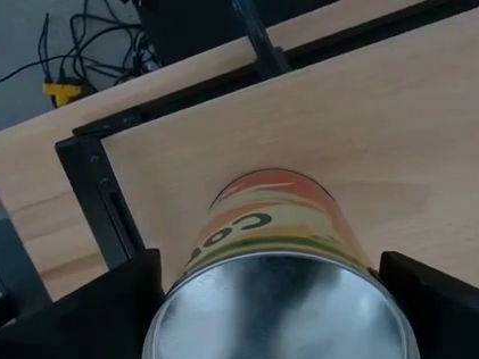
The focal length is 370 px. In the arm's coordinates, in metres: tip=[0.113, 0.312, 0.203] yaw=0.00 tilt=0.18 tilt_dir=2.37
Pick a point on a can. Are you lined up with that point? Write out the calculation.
Can: pixel (281, 330)
Where the gripper would land: (278, 272)
Error right in the image: about 0.002 m
Error up in the image: about -0.008 m
Image right, in the arm's axes = (cos(yaw), sin(yaw)) = (cos(0.00), sin(0.00)) = (1.000, 0.000)
Image up, in the arm's axes = (-sin(yaw), cos(yaw)) = (0.000, 1.000)
Move = error right * image right + error up * image up = 0.002 * (1.000, 0.000) + (-0.008) * (0.000, 1.000) = (0.002, -0.008) m
Goal = tip + move = (0.113, 0.312) + (0.002, -0.008) = (0.115, 0.304) m
Distance to move = sqrt(0.002^2 + (-0.008)^2) = 0.008 m
Lined up (within 0.02 m)? 0.008 < 0.02, so yes
